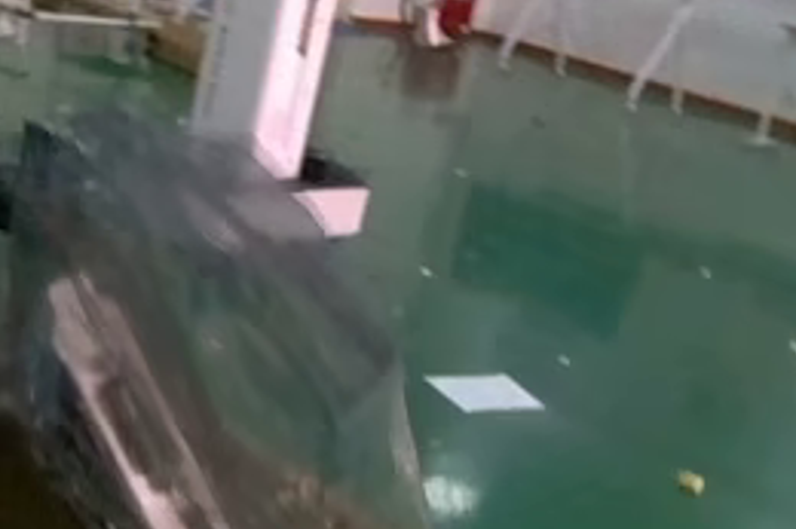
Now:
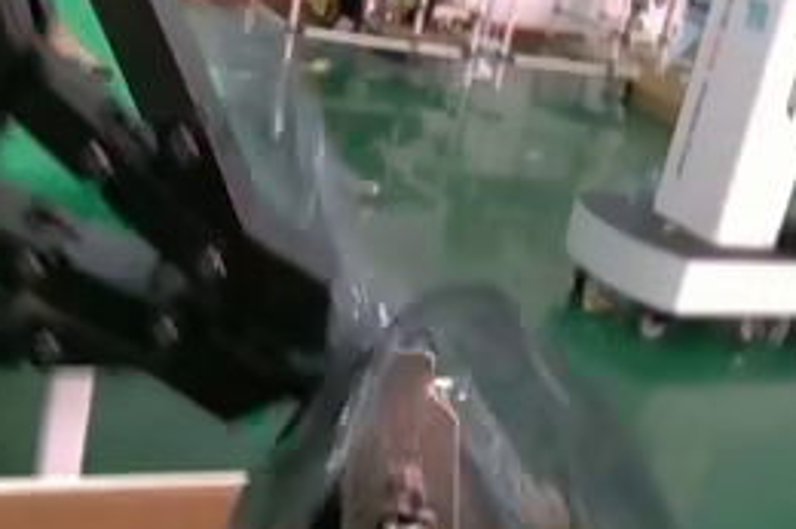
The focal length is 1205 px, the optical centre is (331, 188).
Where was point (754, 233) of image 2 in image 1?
[280, 164]
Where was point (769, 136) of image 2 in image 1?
[286, 73]
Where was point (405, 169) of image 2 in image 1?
out of view
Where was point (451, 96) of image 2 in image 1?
out of view
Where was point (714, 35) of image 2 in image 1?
out of view
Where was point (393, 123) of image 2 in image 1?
out of view
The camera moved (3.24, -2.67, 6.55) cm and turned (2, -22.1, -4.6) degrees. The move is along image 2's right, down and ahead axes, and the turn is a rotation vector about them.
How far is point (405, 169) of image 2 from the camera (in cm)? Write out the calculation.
In image 1: out of view, so can't triangulate
Depth ≈ 431.5 cm
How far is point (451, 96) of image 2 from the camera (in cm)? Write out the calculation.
In image 1: out of view, so can't triangulate
Depth ≈ 554.1 cm
